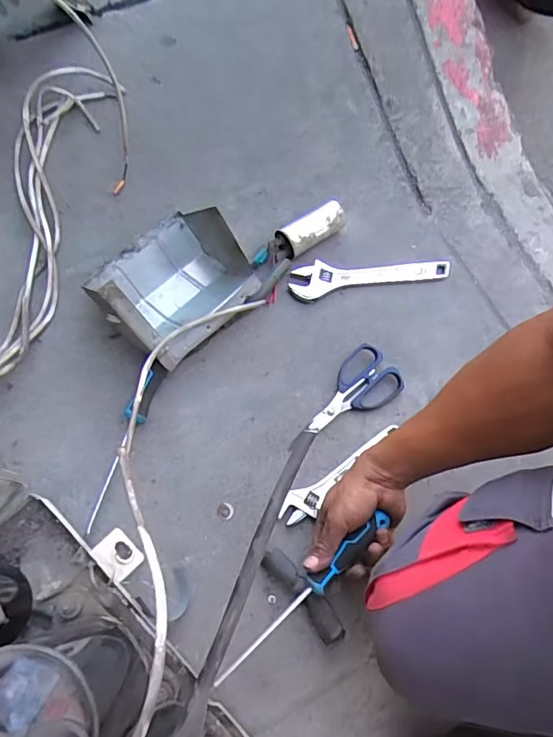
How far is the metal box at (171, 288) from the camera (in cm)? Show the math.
Endpoints: (122, 332), (232, 234)
Real span ≈ 19.3 cm
Span in pixels = √((232 - 122)² + (332 - 234)²) = 147 px
Focal length ≈ 500 px
Depth = focal length · real span / span in pixels = 500 · 19.3 / 147 = 65.6 cm
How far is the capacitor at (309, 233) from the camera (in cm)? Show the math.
Endpoints: (277, 247), (343, 211)
Real span ≈ 11.0 cm
Span in pixels = √((343 - 277)² + (247 - 211)²) = 75 px
Depth = focal length · real span / span in pixels = 500 · 11.0 / 75 = 73.3 cm
